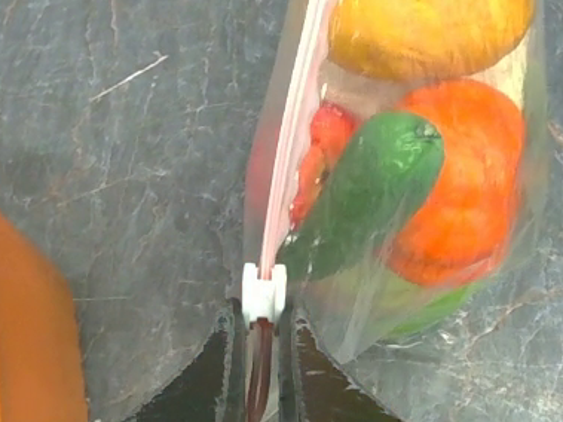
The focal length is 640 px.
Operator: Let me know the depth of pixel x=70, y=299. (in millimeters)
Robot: 402 mm
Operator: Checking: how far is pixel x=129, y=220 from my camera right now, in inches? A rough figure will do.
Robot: 18 in
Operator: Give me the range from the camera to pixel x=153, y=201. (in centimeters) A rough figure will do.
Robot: 46 cm
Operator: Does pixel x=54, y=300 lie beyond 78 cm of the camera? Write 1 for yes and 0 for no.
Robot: 0
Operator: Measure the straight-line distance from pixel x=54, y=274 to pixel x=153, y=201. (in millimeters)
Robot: 97 mm
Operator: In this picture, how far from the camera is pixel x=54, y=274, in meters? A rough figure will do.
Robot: 0.38 m
